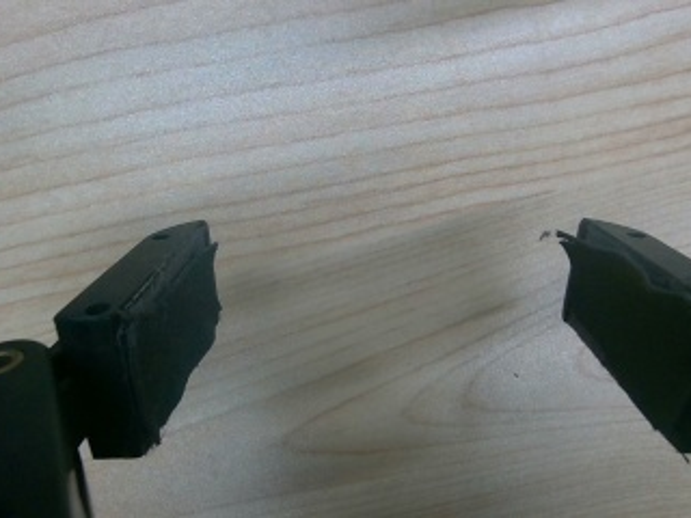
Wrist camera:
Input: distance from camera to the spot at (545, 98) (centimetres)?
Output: 11.5 centimetres
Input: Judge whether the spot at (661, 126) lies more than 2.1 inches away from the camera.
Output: yes
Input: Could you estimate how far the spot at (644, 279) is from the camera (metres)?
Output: 0.075 metres
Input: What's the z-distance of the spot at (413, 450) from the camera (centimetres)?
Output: 11.5 centimetres
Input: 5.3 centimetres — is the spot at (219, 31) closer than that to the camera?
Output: no
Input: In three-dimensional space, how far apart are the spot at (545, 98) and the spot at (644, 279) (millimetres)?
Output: 59 millimetres
